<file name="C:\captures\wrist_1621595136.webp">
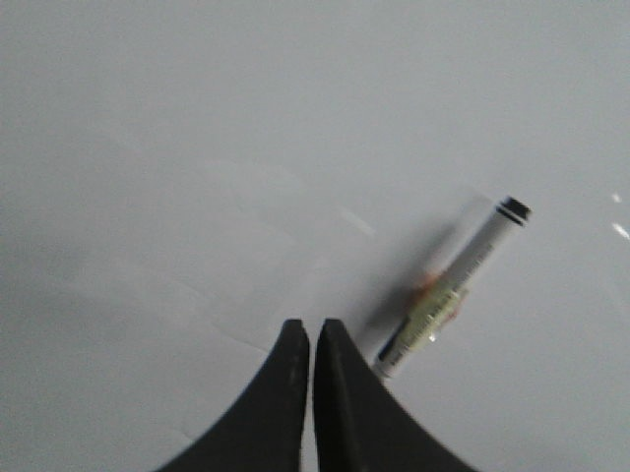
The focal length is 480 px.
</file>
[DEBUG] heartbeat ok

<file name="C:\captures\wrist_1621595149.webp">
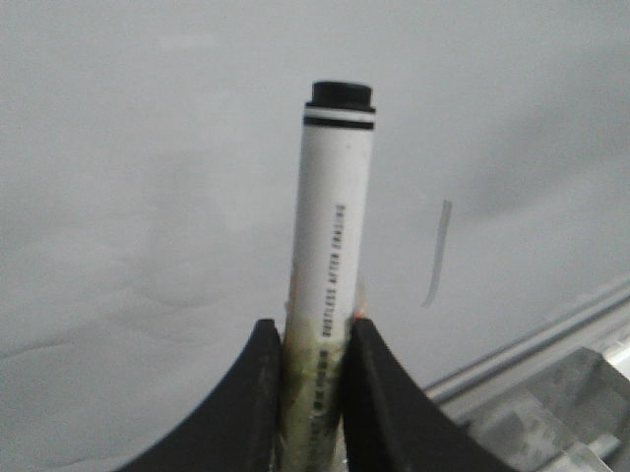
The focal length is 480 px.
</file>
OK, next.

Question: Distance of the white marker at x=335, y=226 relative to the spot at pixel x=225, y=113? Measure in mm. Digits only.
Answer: 81

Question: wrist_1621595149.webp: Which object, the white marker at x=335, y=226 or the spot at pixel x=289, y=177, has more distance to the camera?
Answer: spot at pixel x=289, y=177

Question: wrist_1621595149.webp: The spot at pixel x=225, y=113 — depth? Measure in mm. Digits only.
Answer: 160

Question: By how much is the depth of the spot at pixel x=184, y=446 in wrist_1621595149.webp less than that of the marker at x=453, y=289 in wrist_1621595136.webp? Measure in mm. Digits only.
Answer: 190

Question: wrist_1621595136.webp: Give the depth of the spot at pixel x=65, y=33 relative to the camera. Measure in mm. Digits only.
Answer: 180

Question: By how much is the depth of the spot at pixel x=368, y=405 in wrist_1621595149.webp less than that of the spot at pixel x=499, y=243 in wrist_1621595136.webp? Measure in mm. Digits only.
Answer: 174

